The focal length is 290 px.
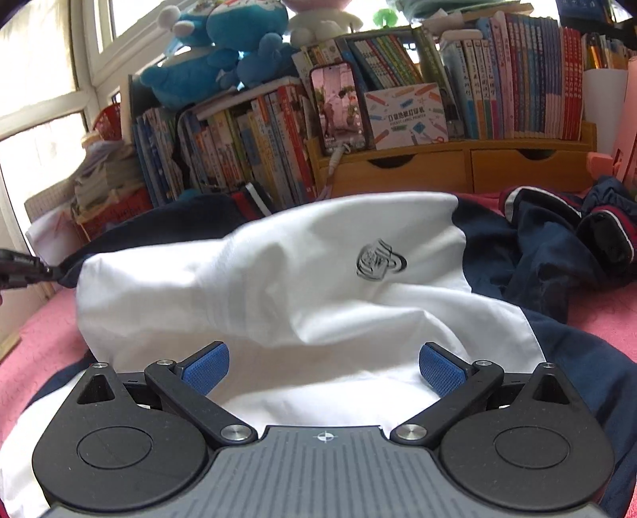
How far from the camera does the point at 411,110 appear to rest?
38.0 centimetres

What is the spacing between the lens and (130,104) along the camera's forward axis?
442 mm

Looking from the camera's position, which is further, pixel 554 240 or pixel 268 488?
pixel 554 240

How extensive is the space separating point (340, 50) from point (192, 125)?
30.9 cm

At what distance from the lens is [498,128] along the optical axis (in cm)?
36.8

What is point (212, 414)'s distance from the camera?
0.061 m

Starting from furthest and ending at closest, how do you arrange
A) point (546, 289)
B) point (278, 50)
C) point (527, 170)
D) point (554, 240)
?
point (278, 50)
point (527, 170)
point (554, 240)
point (546, 289)

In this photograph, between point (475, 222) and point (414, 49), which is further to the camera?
point (414, 49)

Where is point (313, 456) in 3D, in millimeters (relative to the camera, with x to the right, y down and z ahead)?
(-2, 34, 49)

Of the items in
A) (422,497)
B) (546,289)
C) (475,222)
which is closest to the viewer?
(422,497)

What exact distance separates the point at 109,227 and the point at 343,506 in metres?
0.806

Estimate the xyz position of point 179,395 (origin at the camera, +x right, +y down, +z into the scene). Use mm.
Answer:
(-38, 32, 66)

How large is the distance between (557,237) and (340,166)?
34.4 cm

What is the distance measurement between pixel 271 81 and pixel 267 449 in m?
0.518

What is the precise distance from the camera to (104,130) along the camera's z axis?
49.2 centimetres

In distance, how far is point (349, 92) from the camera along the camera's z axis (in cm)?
42.3

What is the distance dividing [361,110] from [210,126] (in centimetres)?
28.5

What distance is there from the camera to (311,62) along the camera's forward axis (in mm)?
425

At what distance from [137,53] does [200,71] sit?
41.3 centimetres

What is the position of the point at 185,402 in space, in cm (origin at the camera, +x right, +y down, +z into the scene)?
(-3.5, 3.2, 6.4)

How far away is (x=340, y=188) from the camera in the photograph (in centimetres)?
46.1

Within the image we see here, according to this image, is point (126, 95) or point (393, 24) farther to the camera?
point (126, 95)

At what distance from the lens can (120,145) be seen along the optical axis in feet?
1.606
